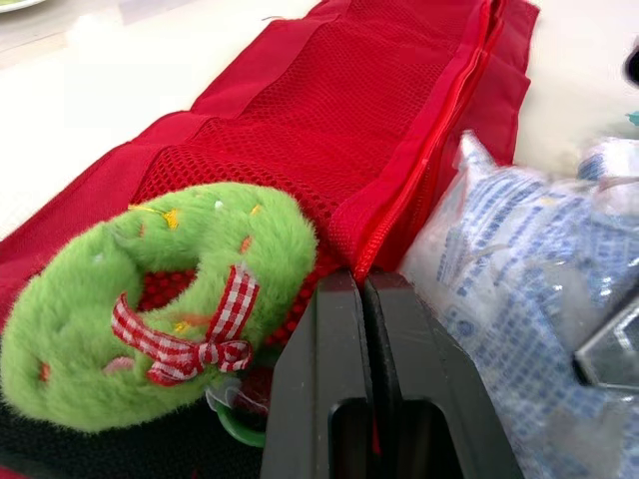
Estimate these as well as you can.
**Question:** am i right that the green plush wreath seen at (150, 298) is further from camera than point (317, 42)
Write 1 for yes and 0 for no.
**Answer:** 0

